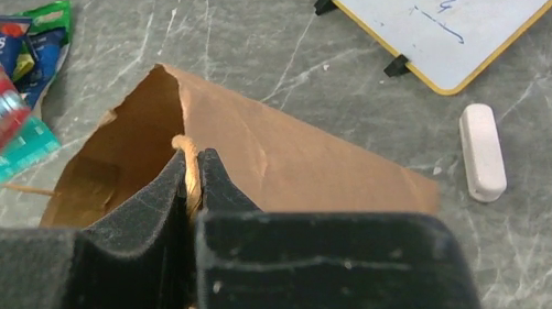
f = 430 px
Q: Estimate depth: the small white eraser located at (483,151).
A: 45.8 centimeters.
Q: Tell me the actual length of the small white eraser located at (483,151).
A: That's around 10.8 centimeters.
